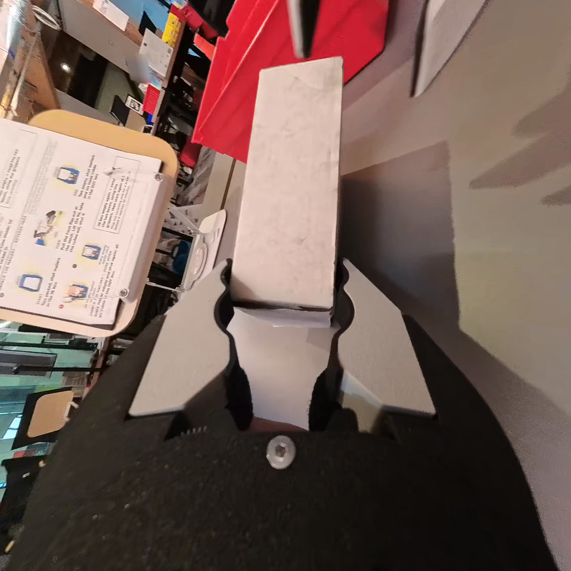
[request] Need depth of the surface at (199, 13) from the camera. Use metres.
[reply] 1.927m.
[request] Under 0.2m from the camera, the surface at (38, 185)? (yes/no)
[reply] No.
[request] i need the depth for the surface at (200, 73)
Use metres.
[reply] 4.284m.
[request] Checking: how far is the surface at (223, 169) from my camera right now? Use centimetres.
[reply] 57.4cm.
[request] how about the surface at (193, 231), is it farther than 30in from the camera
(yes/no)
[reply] No.
